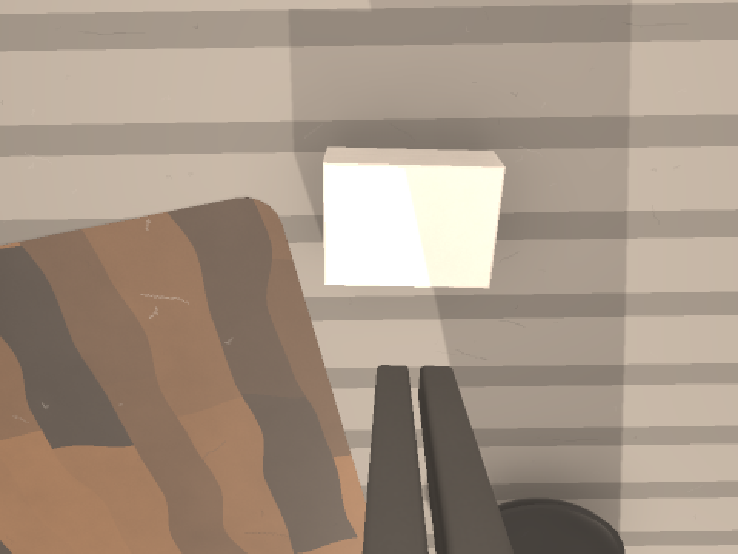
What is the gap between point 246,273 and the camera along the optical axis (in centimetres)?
24.3

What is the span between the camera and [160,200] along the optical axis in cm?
22.8

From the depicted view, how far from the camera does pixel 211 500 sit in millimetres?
305

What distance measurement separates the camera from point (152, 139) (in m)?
0.217

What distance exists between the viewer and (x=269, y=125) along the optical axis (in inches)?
8.44

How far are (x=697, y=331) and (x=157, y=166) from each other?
0.807 feet

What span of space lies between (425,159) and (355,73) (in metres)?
0.041

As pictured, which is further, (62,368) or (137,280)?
(62,368)

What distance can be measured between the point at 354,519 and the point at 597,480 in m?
0.133

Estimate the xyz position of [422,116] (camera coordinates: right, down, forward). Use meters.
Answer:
(0.020, -0.061, 0.212)

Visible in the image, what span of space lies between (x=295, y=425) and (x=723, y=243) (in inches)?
8.32

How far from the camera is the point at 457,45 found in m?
0.201

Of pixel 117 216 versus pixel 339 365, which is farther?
pixel 339 365

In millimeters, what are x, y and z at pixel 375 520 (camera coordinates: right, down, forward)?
(1, 33, 75)

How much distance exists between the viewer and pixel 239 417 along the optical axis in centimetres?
27.9

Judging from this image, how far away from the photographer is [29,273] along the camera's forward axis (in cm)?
24.3

